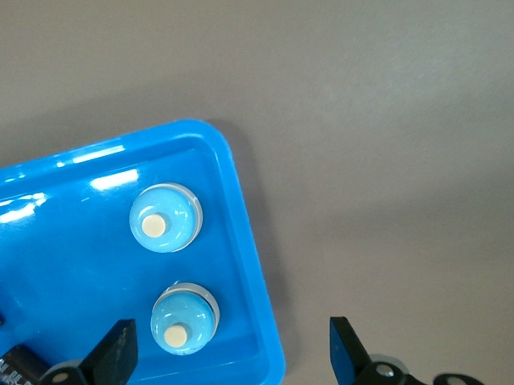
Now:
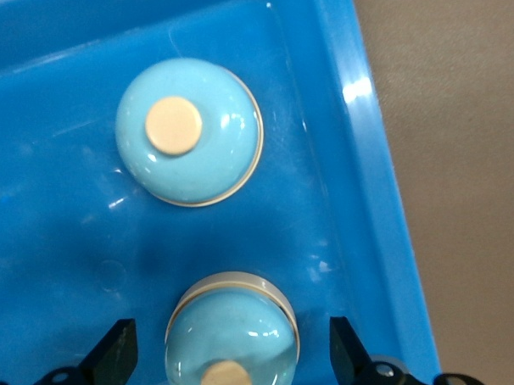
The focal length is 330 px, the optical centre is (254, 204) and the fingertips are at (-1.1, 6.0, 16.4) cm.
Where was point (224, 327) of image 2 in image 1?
[177, 310]
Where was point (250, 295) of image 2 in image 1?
[190, 295]
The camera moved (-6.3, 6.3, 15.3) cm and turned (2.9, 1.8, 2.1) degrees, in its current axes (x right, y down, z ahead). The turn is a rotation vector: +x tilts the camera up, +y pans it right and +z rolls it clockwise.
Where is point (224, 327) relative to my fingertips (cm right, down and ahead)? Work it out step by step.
Match in image 1: (177, 310)
Lens distortion: small
Without the rotation = (177, 310) rotated by (-2.9, -1.8, -2.1) degrees = (169, 333)
Shift in x = 169 - 224 = -55 px
Pixels from centre = 169 - 254 = -85 px
Depth = (focal length * move right - pixels from centre * move ahead) / shift = (330 * (-6.3) - (-85) * 15.3) / (-55) = (-2079 - (-1300.5)) / (-55) = -778.5 / (-55) = 14.2 cm
Right of the camera = (x - centre x) * depth / focal length = (224 - 254) * 14.2 / 330 = -1.3 cm
Down from the camera = (y - centre y) * depth / focal length = (327 - 204) * 14.2 / 330 = 5.3 cm
Offset = (right, down, depth) - fingertips = (-1.3, 5.3, 14.2) - (-1.1, 6.0, 16.4) = (-0.2, -0.7, -2.2) cm
Would the fingertips close on that exact spot? yes
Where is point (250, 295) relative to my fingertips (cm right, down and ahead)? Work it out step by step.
Match in image 1: (190, 295)
Lens distortion: small
Without the rotation = (190, 295) rotated by (-2.9, -1.8, -2.1) degrees = (182, 316)
Shift in x = 182 - 250 = -68 px
Pixels from centre = 182 - 254 = -72 px
Depth = (focal length * move right - pixels from centre * move ahead) / shift = (330 * (-6.3) - (-72) * 15.3) / (-68) = (-2079 - (-1101.6)) / (-68) = -977.4 / (-68) = 14.4 cm
Right of the camera = (x - centre x) * depth / focal length = (250 - 254) * 14.4 / 330 = -0.2 cm
Down from the camera = (y - centre y) * depth / focal length = (295 - 204) * 14.4 / 330 = 4.0 cm
Offset = (right, down, depth) - fingertips = (-0.2, 4.0, 14.4) - (-1.1, 6.0, 16.4) = (0.9, -2.0, -2.0) cm
Would the fingertips close on that exact spot? no
